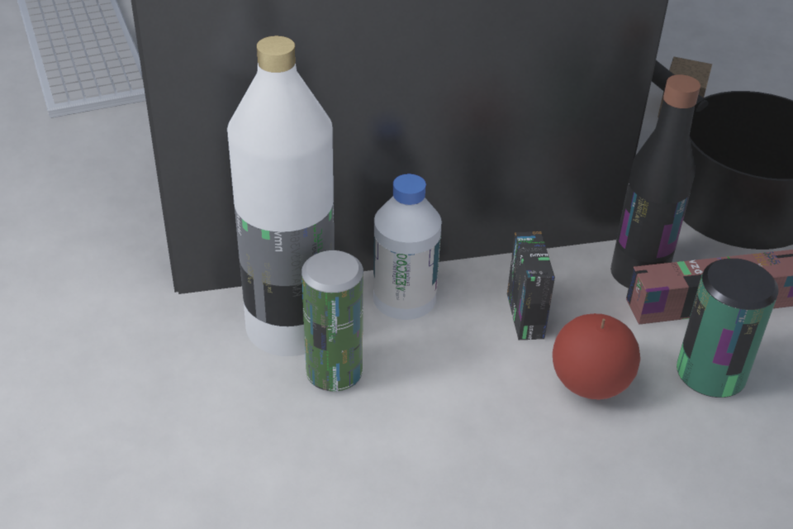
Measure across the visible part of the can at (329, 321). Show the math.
Physical span: about 5.1 cm
Edges: (304, 321), (362, 321)
Apparent span = 362 - 304 = 58 px
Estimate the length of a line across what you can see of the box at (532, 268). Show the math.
Physical span: about 10.5 cm
Edges: (523, 339), (537, 231)
Apparent span = sqrt((537 - 523)^2 + (339 - 231)^2) = 109 px
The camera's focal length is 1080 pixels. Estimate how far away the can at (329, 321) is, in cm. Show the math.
Distance from the camera = focal length * physical span / apparent span = 1080 * 5.1 / 58 = 95.0 cm
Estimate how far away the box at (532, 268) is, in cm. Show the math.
Distance from the camera = focal length * physical span / apparent span = 1080 * 10.5 / 109 = 104.0 cm
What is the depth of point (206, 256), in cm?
106.9
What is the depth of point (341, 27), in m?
0.934
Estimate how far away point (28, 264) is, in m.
1.122
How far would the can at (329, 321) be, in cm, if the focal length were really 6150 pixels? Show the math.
Distance from the camera = focal length * physical span / apparent span = 6150 * 5.1 / 58 = 540.8 cm
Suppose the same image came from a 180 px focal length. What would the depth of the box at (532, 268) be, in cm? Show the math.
Distance from the camera = focal length * physical span / apparent span = 180 * 10.5 / 109 = 17.3 cm
